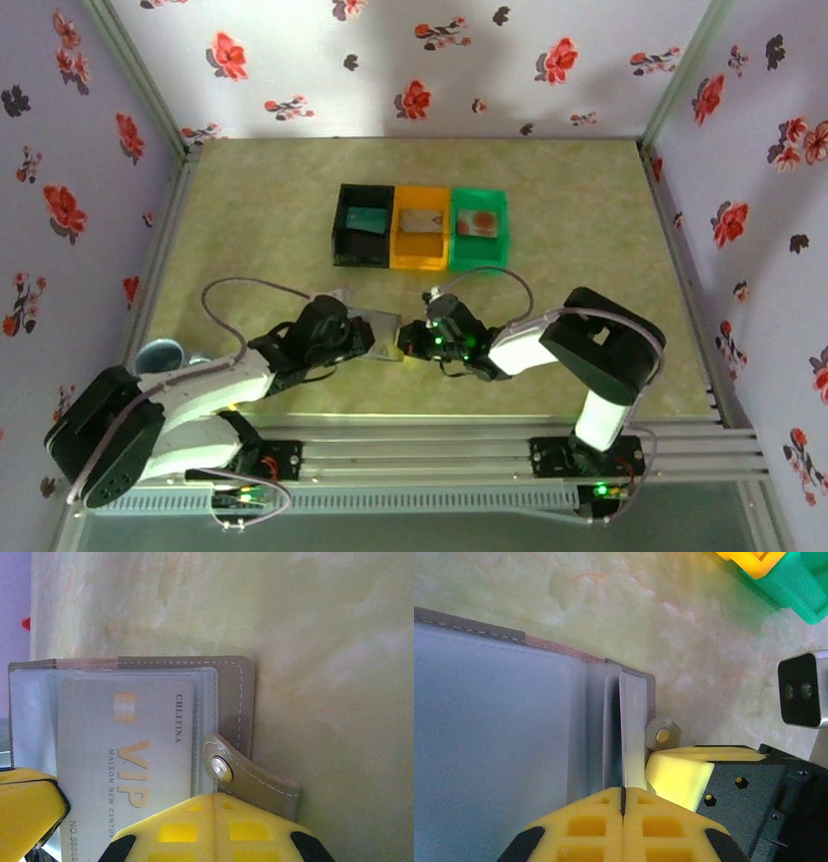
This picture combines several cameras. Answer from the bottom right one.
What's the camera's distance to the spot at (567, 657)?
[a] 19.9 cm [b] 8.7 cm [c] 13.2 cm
c

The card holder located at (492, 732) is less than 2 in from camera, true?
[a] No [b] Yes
a

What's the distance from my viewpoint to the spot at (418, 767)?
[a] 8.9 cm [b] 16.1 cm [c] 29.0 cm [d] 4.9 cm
a

